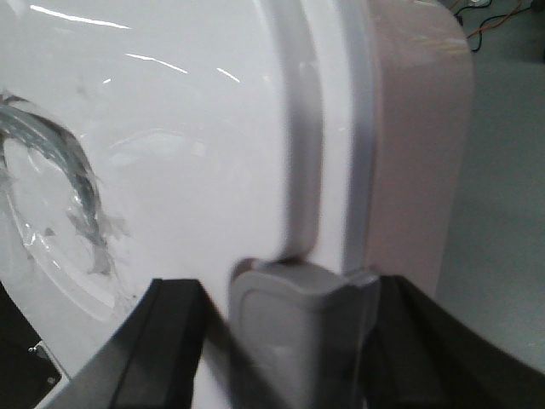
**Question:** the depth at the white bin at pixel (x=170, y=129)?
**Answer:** 114 millimetres.

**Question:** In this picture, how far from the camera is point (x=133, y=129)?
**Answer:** 121 millimetres.

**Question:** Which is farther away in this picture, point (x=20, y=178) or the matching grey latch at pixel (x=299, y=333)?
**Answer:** Point (x=20, y=178).

